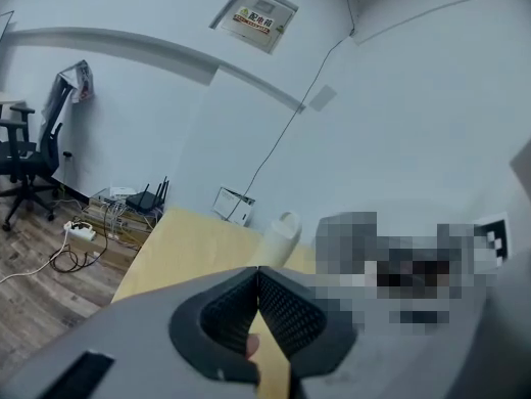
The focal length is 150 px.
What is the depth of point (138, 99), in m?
0.860
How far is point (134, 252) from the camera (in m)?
0.832
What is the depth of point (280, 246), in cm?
24.3
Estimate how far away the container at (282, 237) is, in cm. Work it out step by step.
True size ≈ 5.5 cm
Opposite edges: (264, 234), (292, 250)
Size in the image = √((292 − 264)² + (250 − 234)²) = 32 px
Distance from the camera = focal length × true size ÷ size in the image = 150 × 5.5 ÷ 32 = 25.8 cm
